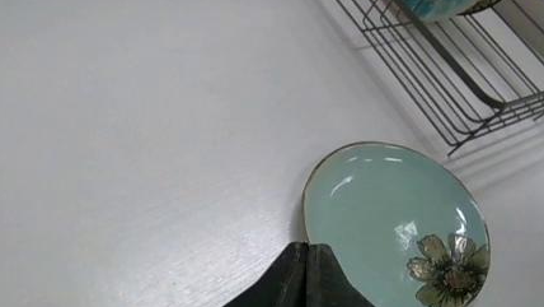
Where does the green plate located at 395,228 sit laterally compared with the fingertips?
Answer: right: 8cm
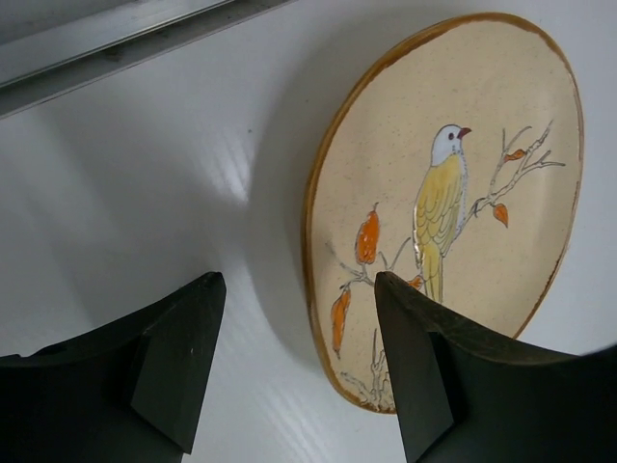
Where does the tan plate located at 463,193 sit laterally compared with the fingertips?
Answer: right: 9cm
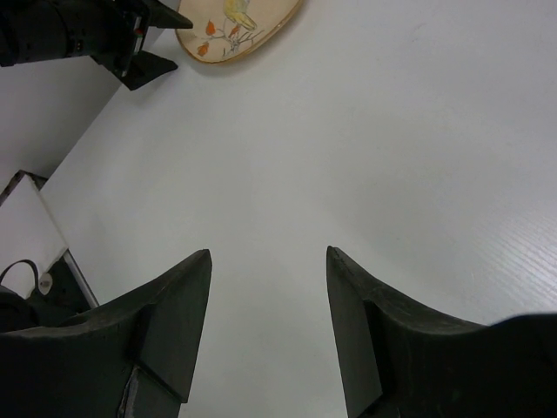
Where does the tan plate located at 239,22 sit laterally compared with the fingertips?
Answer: left: 5cm
